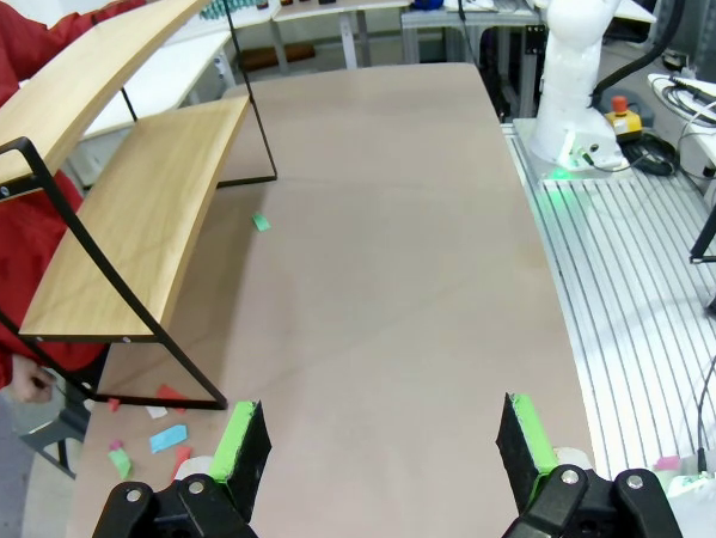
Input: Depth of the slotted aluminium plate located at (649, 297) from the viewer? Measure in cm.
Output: Looks like 63.1 centimetres.
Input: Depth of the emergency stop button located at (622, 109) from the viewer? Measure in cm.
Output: Looks like 84.3 centimetres.
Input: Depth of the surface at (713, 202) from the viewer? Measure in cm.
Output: Looks like 74.9 centimetres.
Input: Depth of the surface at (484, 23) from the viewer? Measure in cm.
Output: Looks like 161.6 centimetres.
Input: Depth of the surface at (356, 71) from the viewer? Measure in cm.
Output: Looks like 94.7 centimetres.
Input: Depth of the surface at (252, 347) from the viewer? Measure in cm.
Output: Looks like 50.9 centimetres.
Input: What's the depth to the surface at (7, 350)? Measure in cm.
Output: About 51.5 centimetres.
